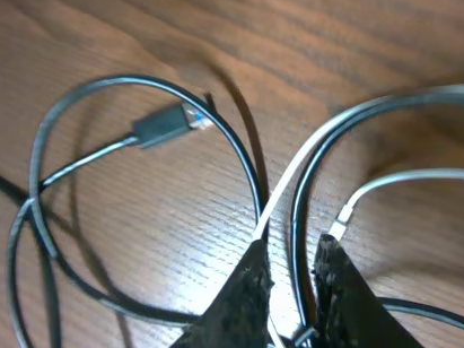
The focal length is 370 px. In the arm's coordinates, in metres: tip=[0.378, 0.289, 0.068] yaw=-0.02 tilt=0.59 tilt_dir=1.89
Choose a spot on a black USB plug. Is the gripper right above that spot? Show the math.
Black USB plug: at (176, 120)
Spot straight below the gripper: (320, 240)
Error right in the image ≈ -0.071 m
Error up in the image ≈ 0.057 m
Image right, in the arm's axes = (cos(yaw), sin(yaw)) = (cos(-0.02), sin(-0.02)) = (1.000, -0.020)
Image up, in the arm's axes = (-sin(yaw), cos(yaw)) = (0.020, 1.000)
Move = error right × image right + error up × image up = -0.071 × (1.000, -0.020) + 0.057 × (0.020, 1.000) = (-0.070, 0.058) m
Goal = tip + move = (0.378, 0.289) + (-0.070, 0.058) = (0.308, 0.347) m
Length of the move = √((-0.070)² + 0.058²) = 0.091 m
Lined up (within 0.02 m)? 0.091 ≥ 0.02, so no
